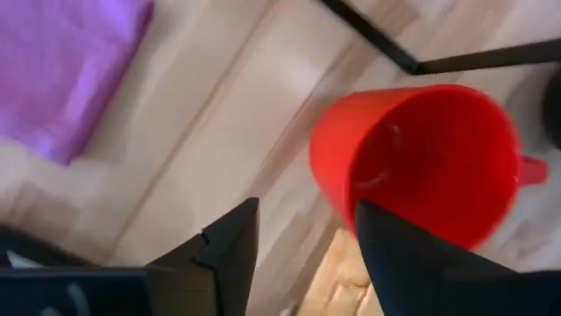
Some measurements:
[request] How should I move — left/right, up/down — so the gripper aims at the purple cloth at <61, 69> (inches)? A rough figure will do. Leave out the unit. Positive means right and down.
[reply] [-6, -2]
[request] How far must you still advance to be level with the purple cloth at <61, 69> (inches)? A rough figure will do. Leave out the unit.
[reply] 3
